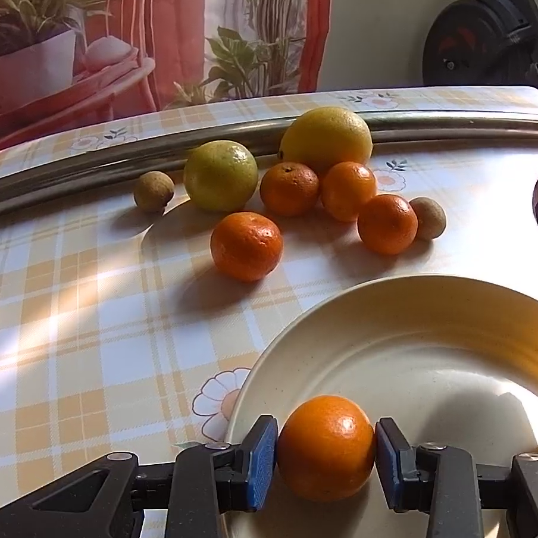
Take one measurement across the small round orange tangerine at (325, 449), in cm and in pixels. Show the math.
True span ~ 3.6 cm
Opposite edges: (321, 502), (331, 395)
Apparent span = sqrt((331 - 321)**2 + (502 - 395)**2) = 107 px
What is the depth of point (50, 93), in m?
0.469
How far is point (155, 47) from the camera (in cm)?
58.8
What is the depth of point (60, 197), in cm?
27.8
